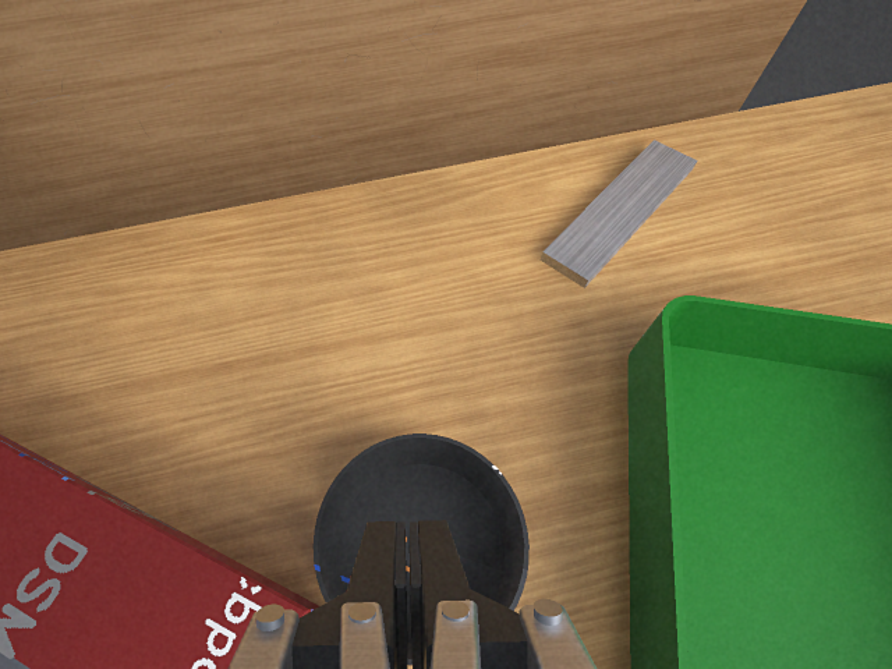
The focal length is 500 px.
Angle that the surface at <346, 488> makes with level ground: 84 deg
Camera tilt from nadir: 30 deg
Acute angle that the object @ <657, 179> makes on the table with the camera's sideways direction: 49 deg
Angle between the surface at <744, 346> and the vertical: 0 deg
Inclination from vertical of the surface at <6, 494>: 90 deg
